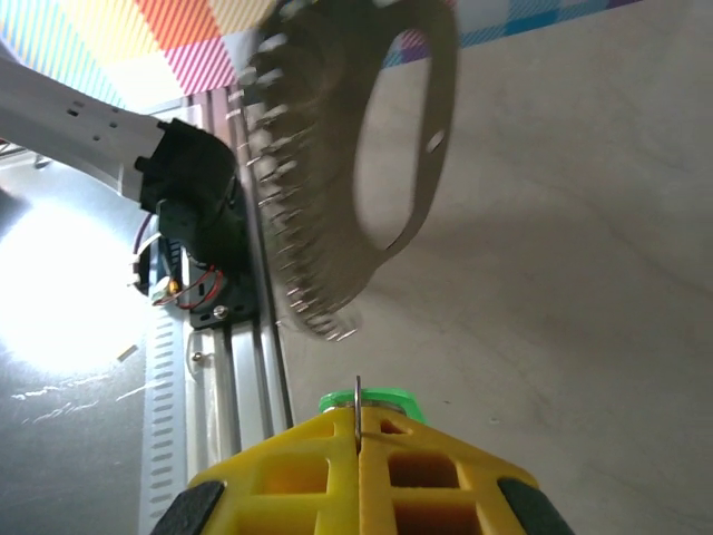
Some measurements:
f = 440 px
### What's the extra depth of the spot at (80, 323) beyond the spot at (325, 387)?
~7.3 cm

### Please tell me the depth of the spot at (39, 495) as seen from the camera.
~37.2 cm

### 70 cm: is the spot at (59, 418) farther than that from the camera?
Nope

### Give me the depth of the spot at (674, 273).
~40.8 cm

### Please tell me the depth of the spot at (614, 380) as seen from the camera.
~36.3 cm

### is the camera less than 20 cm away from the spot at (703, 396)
Nope

